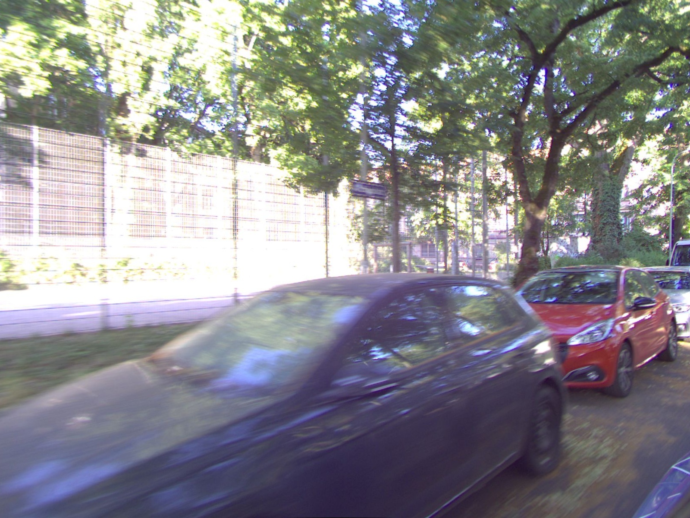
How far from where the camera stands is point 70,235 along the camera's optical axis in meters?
21.3

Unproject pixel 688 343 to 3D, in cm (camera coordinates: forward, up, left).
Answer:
(776, -146, -617)

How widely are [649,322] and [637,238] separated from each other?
2417 centimetres

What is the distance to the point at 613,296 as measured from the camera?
529 centimetres

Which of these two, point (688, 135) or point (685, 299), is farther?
point (688, 135)

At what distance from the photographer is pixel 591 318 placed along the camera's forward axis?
4.86m

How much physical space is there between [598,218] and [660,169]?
1064 centimetres

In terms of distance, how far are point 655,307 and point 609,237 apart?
1923cm

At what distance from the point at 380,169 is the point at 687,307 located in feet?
20.2

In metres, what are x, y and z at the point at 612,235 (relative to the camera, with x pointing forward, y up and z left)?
(22.34, 1.17, -13.87)

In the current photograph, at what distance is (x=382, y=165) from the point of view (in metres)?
8.72

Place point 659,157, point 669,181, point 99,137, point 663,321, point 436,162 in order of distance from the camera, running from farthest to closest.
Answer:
point 659,157, point 669,181, point 436,162, point 99,137, point 663,321

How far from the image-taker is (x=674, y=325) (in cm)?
663

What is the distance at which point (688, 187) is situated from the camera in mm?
29366

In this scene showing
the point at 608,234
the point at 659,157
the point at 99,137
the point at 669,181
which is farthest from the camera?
the point at 659,157

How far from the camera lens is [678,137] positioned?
3264 cm

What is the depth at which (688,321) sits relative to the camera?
786 cm

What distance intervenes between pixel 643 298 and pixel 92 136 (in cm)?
882

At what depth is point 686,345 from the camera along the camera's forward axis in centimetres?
756

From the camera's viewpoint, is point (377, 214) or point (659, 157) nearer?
point (377, 214)

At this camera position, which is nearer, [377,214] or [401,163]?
[401,163]

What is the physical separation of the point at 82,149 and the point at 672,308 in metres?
24.2

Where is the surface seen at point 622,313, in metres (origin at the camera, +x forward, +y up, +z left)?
(4.98, -0.60, -3.21)
